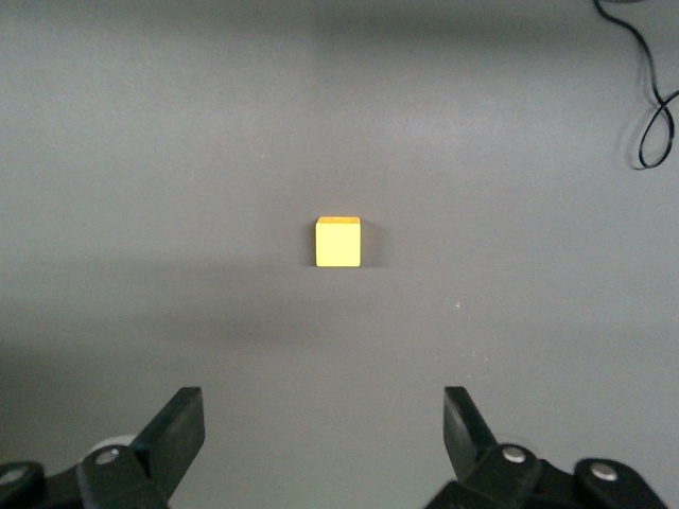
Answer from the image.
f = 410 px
[INFO] the small yellow block width (real): 4.9 centimetres
